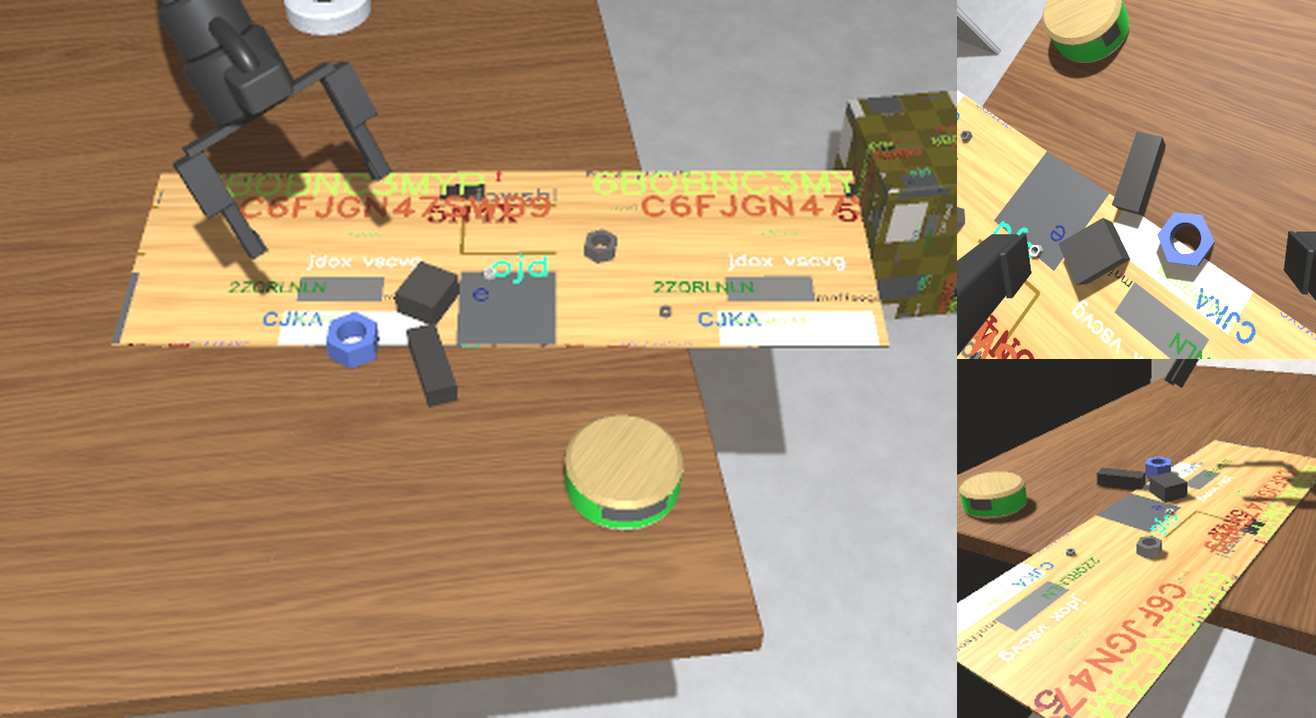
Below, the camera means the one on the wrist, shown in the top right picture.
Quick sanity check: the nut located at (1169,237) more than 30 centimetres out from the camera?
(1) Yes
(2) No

2

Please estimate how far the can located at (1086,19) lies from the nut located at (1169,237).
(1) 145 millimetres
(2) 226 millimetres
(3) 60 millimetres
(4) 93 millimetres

2

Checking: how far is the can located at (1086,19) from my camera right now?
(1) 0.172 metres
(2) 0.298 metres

2

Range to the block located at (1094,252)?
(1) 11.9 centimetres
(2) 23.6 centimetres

2

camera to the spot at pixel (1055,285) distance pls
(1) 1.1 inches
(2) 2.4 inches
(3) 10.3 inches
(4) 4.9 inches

3

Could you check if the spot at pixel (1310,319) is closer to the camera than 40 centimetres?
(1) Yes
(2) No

1

